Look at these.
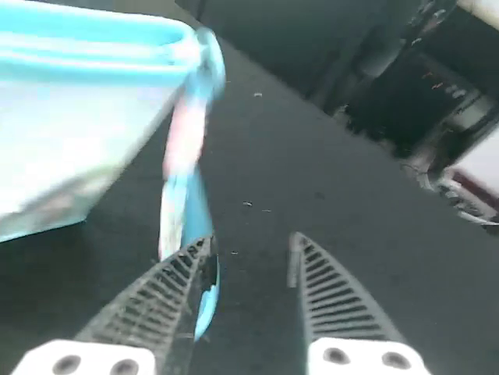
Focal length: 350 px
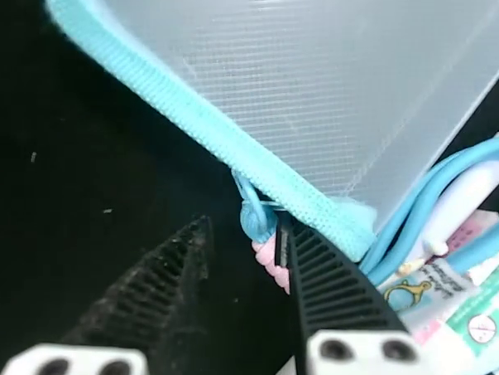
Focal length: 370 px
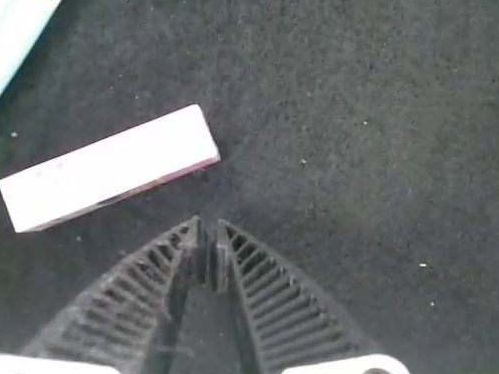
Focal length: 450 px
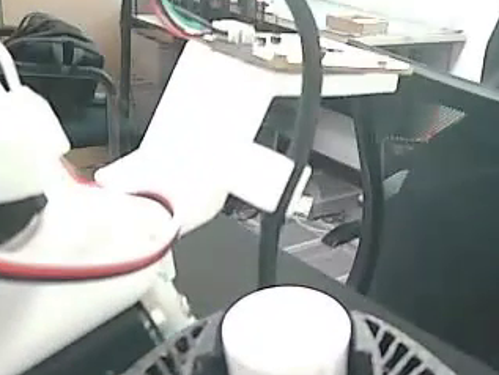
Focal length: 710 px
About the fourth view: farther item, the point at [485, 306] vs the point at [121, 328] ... point at [485, 306]
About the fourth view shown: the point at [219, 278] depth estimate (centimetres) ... 61.6
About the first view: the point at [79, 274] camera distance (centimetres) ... 27.4
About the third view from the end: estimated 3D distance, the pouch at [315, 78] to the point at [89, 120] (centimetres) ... 7.8
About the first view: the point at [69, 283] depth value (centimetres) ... 26.8
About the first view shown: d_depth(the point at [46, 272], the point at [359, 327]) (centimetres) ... 18.2
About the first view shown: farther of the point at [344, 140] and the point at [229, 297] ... point at [344, 140]
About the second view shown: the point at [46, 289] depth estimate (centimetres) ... 12.5
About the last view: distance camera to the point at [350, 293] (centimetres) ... 60.5
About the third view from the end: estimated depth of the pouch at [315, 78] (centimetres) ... 13.3
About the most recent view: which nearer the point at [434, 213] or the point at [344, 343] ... point at [344, 343]
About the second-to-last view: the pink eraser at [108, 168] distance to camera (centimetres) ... 15.4
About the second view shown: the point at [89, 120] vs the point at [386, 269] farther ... point at [386, 269]
